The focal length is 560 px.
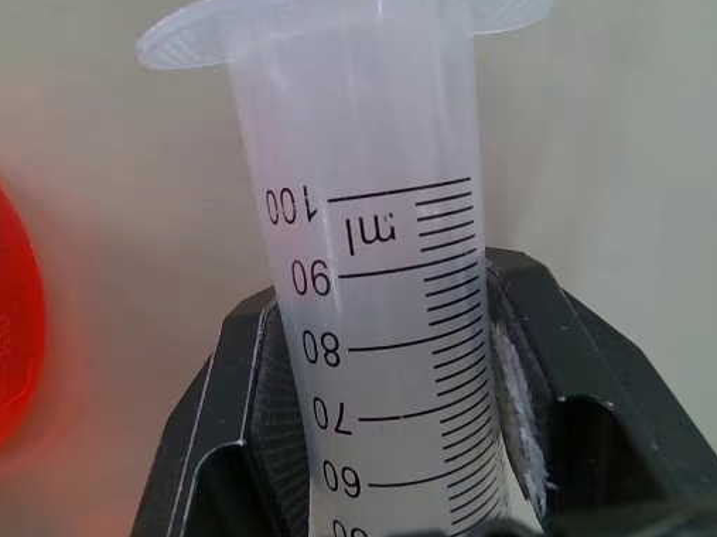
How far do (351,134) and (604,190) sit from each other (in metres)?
0.06

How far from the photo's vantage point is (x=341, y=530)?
8.2cm

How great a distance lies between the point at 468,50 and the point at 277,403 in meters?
0.05

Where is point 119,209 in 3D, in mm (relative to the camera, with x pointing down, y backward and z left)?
(-11, -98, 43)

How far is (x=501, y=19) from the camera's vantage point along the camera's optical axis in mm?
89

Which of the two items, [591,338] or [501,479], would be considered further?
[501,479]

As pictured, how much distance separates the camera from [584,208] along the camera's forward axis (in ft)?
0.35

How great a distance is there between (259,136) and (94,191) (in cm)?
4.1

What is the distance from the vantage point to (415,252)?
0.07m

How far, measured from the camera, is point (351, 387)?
0.249 ft

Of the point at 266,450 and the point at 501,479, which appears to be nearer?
the point at 266,450

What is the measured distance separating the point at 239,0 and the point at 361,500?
2.77 inches

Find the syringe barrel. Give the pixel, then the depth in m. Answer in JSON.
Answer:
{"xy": [374, 272], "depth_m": 0.072}

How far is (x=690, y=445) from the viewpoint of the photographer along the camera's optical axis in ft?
0.19

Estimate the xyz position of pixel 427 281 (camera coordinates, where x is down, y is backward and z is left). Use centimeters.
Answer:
(0.2, -7.3, -0.9)

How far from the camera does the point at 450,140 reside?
0.07 meters

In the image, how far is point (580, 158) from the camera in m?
0.11
